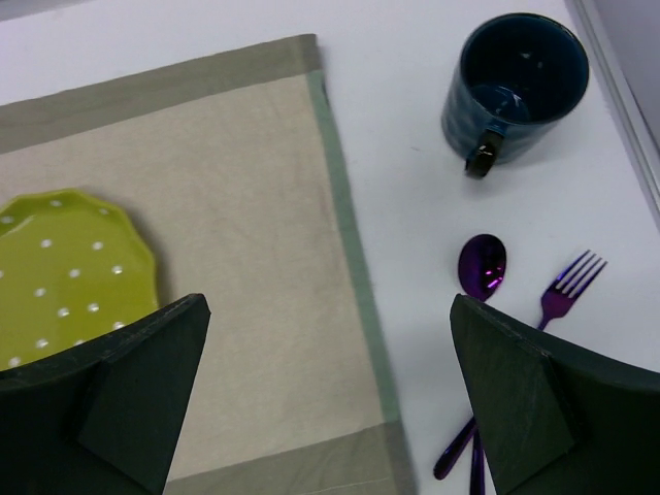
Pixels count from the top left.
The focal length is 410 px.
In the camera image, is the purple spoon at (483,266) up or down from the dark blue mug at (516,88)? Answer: Down.
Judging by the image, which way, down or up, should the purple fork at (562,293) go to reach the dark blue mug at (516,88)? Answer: Up.
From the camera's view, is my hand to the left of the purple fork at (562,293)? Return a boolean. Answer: True
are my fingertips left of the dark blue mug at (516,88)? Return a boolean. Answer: True
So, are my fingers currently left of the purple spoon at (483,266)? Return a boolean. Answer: True
